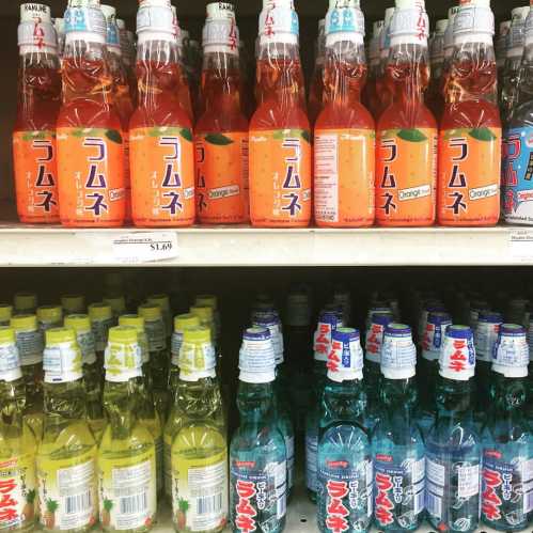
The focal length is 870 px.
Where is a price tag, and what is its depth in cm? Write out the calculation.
Location: (145, 247)
Opposite edges: (112, 248), (176, 245)
Size in the image = √((176 − 112)² + (248 − 245)²) = 64 px
Real size ≈ 5.2 cm
Depth = focal length × real size ÷ size in the image = 870 × 5.2 ÷ 64 = 70.7 cm
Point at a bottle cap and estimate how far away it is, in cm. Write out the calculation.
Location: (256, 357)
Opposite edges: (256, 328), (257, 382)
Size in the image = √((257 − 256)² + (382 − 328)²) = 54 px
Real size ≈ 4.6 cm
Depth = focal length × real size ÷ size in the image = 870 × 4.6 ÷ 54 = 74.1 cm
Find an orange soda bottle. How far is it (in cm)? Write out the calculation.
Location: (119, 88)
Opposite edges: (110, 6), (129, 220)
Size in the image = √((129 − 110)² + (220 − 6)²) = 215 px
Real size ≈ 20.2 cm
Depth = focal length × real size ÷ size in the image = 870 × 20.2 ÷ 215 = 81.7 cm
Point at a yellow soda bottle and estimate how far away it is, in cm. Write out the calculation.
Location: (172, 388)
Opposite edges: (166, 495), (183, 315)
Size in the image = √((183 − 166)² + (495 − 315)²) = 181 px
Real size ≈ 16.5 cm
Depth = focal length × real size ÷ size in the image = 870 × 16.5 ÷ 181 = 79.3 cm
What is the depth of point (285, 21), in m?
0.72
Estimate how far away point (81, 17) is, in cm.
71.6
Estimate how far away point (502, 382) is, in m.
0.78
